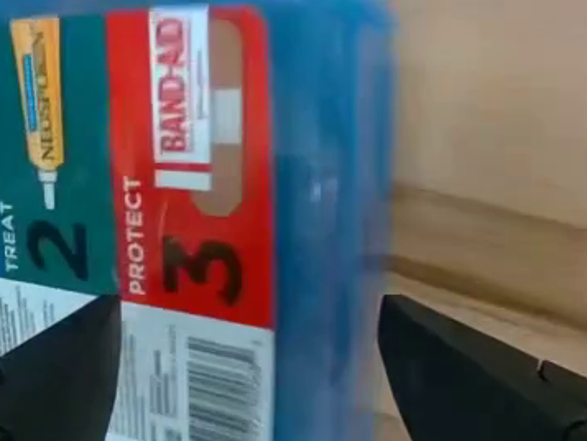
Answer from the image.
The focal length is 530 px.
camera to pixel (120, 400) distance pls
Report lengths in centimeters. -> About 11.6 centimeters.
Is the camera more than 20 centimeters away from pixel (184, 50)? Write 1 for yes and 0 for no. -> 0
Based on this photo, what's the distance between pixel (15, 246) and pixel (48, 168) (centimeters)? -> About 2.3 centimeters.
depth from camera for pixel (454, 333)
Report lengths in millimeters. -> About 90 millimeters.
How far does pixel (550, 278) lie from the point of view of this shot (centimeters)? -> About 12.9 centimeters.
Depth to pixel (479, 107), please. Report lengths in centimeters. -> About 12.6 centimeters.
